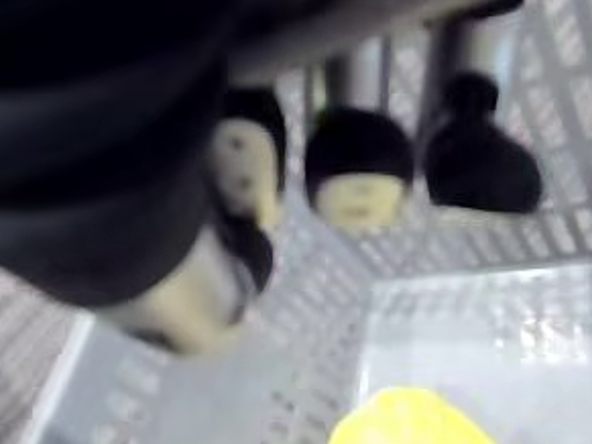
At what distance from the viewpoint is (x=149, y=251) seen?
0.070m

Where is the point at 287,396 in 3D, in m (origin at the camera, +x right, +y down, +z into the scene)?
(-0.004, 0.084, 0.297)

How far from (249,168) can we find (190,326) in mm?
28

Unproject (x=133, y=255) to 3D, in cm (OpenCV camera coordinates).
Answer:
(-1.9, 0.4, 6.9)

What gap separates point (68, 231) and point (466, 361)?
0.958ft

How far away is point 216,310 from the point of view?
92 millimetres

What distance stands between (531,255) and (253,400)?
162 millimetres

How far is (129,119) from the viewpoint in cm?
5.8

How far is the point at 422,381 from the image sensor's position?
1.072 ft

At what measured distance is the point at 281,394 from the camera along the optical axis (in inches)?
11.55

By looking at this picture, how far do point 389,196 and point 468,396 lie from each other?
233 mm

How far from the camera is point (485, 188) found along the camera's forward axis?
11.4cm

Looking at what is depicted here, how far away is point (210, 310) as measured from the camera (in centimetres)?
9.1

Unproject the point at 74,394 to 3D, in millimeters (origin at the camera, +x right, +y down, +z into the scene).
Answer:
(-75, 58, 204)

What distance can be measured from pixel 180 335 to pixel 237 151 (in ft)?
0.099

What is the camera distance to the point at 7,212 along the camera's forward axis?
60 mm

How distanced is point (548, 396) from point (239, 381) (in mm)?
145

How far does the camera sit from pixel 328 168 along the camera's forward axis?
0.109 metres
